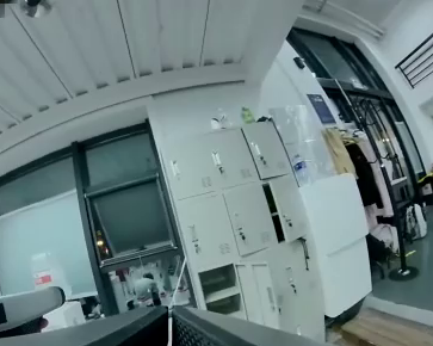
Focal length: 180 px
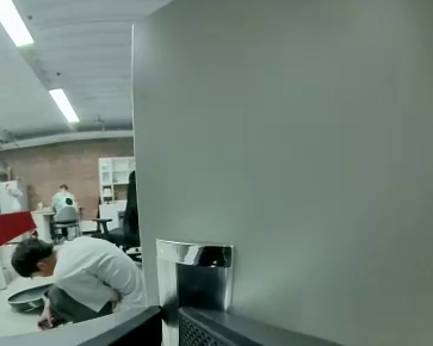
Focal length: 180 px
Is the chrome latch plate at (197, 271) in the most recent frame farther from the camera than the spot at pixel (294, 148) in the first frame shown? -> Nope
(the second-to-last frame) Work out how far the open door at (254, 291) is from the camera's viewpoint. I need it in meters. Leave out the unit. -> 0.94
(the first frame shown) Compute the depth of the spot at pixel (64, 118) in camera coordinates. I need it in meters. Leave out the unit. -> 1.53
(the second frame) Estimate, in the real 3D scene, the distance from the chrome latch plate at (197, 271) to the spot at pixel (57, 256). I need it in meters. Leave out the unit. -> 0.92
